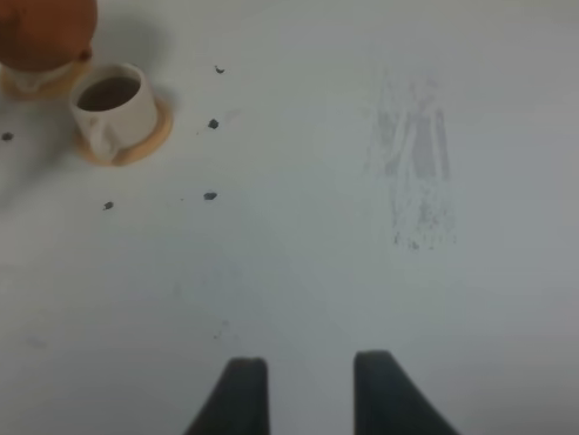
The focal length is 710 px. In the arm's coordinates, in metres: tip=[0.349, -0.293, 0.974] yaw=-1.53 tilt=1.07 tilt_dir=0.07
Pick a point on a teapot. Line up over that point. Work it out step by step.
Teapot: pixel (29, 1)
Where the gripper would land: below the picture
Gap right in the picture ~ -0.162 m
Gap up in the picture ~ 0.323 m
Picture right, in the arm's axes = (cos(yaw), sin(yaw)) = (cos(-1.53), sin(-1.53)) = (0.041, -0.999)
Picture up, in the arm's axes = (-sin(yaw), cos(yaw)) = (0.999, 0.041)
Move = gap right * picture right + gap up * picture up = -0.162 * (0.041, -0.999) + 0.323 * (0.999, 0.041) = (0.316, 0.175) m
Goal = tip + move = (0.349, -0.293) + (0.316, 0.175) = (0.665, -0.118) m
Distance to move = sqrt(0.316**2 + 0.175**2) = 0.361 m
Lined up already (within 0.02 m)? 0.361 >= 0.02, so no
